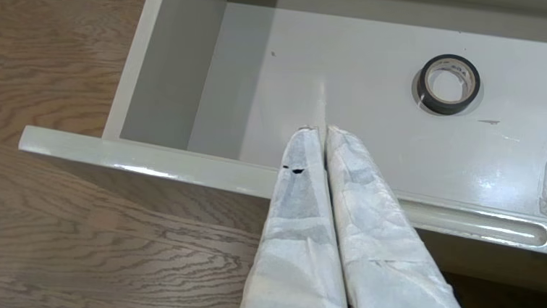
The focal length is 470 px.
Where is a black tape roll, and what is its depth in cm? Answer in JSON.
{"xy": [447, 62], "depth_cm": 52.1}
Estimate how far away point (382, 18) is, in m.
0.555
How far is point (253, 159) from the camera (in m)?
0.519
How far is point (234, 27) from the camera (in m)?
0.571
